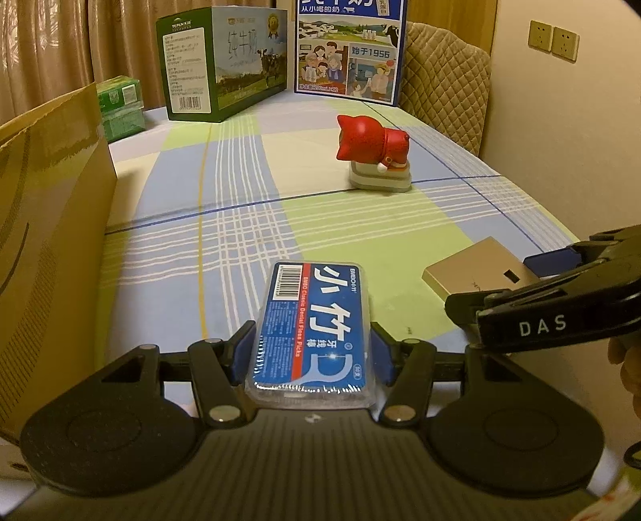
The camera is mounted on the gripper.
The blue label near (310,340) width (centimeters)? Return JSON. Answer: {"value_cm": 4.6}
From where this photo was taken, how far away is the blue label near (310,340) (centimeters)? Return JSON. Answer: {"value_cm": 12.8}
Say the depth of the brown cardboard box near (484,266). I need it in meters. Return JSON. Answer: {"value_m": 0.201}
